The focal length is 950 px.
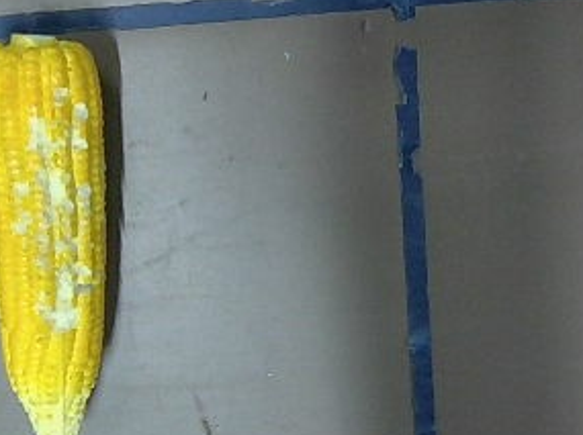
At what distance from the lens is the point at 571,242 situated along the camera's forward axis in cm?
43.2

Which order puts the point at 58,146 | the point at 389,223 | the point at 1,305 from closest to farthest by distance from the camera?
the point at 58,146 → the point at 1,305 → the point at 389,223

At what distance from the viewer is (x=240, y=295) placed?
0.44 meters

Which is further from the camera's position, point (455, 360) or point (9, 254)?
point (455, 360)

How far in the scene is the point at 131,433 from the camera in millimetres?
456

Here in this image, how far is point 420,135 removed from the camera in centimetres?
41.6

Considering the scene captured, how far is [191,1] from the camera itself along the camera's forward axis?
396 mm

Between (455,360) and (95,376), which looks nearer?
(95,376)

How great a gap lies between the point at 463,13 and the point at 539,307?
14.0 cm

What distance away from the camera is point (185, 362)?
44.6cm

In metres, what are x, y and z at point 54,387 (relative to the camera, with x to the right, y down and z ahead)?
(-0.100, 0.072, 0.401)

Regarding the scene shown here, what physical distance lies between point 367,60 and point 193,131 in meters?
0.08

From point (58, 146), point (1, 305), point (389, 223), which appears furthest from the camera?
point (389, 223)

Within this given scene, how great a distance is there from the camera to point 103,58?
0.40m

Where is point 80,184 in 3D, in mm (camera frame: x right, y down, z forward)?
(-85, -13, 381)

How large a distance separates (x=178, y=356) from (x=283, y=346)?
0.161 ft

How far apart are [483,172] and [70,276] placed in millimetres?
184

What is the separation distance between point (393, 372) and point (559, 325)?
7.9 cm

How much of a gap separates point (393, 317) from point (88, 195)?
15.2 centimetres

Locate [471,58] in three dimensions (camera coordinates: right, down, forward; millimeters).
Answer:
(77, -68, 406)

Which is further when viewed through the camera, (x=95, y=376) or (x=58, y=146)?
(x=95, y=376)

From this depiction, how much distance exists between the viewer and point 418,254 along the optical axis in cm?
43.2

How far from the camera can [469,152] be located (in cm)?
41.9
